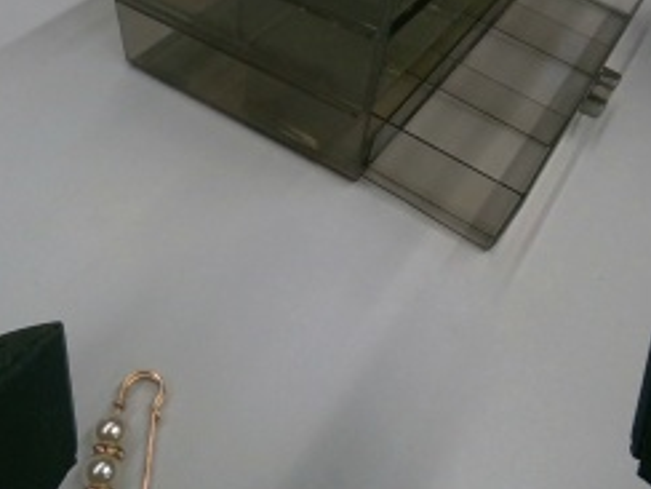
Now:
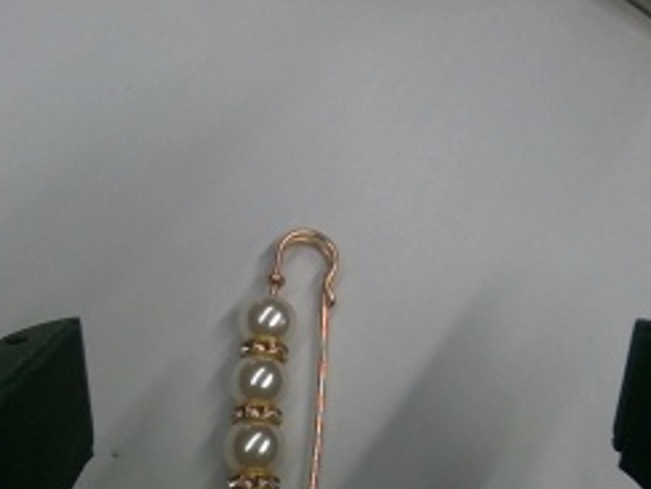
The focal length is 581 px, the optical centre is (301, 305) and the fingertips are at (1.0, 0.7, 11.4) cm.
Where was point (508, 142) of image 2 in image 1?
[297, 297]
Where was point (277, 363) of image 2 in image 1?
[114, 460]
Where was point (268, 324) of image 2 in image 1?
[109, 433]
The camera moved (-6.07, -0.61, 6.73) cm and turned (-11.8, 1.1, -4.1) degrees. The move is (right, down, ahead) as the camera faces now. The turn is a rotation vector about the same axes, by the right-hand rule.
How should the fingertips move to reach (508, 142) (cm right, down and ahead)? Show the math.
Same point in image 1: (297, 297)
Lens distortion: small
With the camera's turn undone = (297, 297) rotated by (11.8, -1.1, 4.1) degrees = (291, 175)
Shift in x = 291 - 508 = -217 px
Pixels from centre = 291 - 301 = -10 px
Depth = (focal length × move right - pixels from centre × move ahead) / shift = (581 × (-6.07) - (-10) × 6.73) / (-217) = (-3526.67 - (-67.3)) / (-217) = -3459.37 / (-217) = 15.9 cm
Right of the camera = (x - centre x) × depth / focal length = (508 - 301) × 15.9 / 581 = 5.7 cm
Down from the camera = (y - centre y) × depth / focal length = (142 - 305) × 15.9 / 581 = -4.5 cm
From the fingertips = (right, down, depth) - fingertips = (5.7, -4.5, 15.9) - (1.0, 0.7, 11.4) = (4.7, -5.2, 4.5) cm
Is that point where the fingertips would close? no
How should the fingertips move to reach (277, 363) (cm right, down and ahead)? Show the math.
Same point in image 1: (114, 460)
Lens distortion: small
With the camera's turn undone = (114, 460) rotated by (11.8, -1.1, 4.1) degrees = (101, 324)
Shift in x = 101 - 277 = -176 px
Pixels from centre = 101 - 301 = -200 px
Depth = (focal length × move right - pixels from centre × move ahead) / shift = (581 × (-6.07) - (-200) × 6.73) / (-176) = (-3526.67 - (-1346)) / (-176) = -2180.67 / (-176) = 12.4 cm
Right of the camera = (x - centre x) × depth / focal length = (277 - 301) × 12.4 / 581 = -0.5 cm
Down from the camera = (y - centre y) × depth / focal length = (363 - 305) × 12.4 / 581 = 1.2 cm
From the fingertips = (right, down, depth) - fingertips = (-0.5, 1.2, 12.4) - (1.0, 0.7, 11.4) = (-1.5, 0.5, 1.0) cm
Is that point where the fingertips would close? maybe
